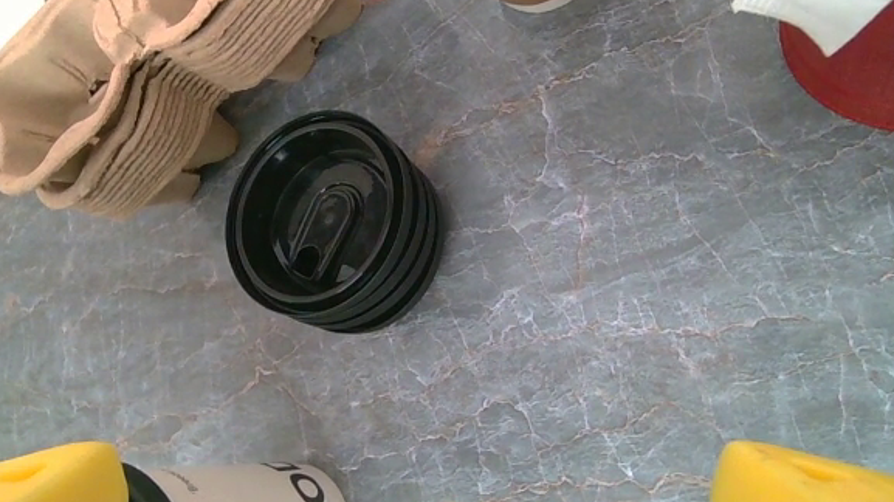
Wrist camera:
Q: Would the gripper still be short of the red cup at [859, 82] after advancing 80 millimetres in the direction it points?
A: Yes
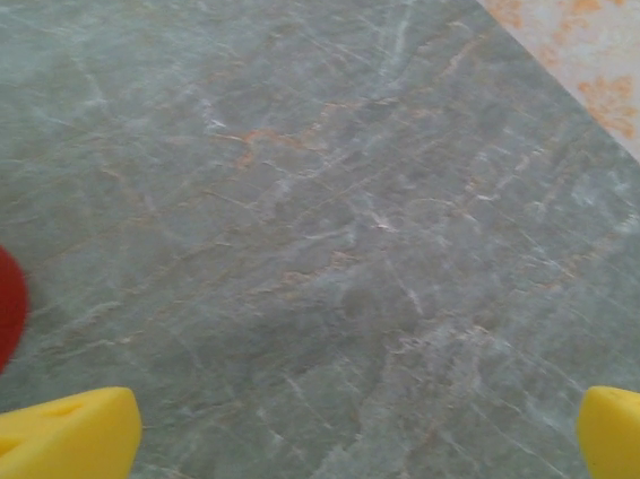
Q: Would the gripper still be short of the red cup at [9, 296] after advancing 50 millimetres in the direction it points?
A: Yes
